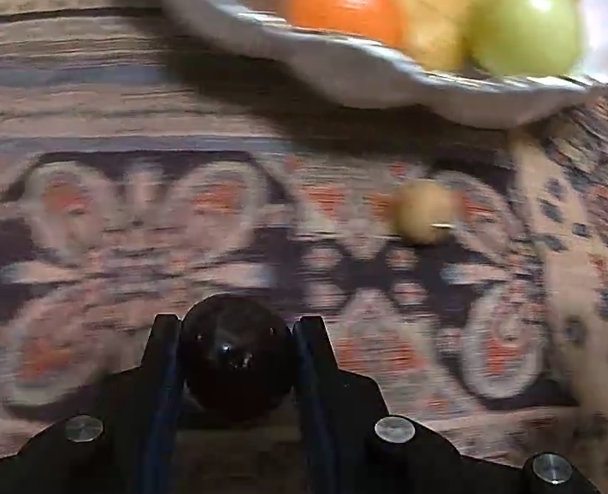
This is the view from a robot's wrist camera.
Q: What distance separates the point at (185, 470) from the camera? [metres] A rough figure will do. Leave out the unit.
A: 0.14
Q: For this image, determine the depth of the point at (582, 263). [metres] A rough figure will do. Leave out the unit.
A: 0.20
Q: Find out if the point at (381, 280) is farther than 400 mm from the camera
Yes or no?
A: No.
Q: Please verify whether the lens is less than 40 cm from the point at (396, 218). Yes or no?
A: Yes.
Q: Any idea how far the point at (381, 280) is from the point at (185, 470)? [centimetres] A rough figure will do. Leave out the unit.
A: 9
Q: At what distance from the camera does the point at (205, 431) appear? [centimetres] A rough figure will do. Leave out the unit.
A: 15
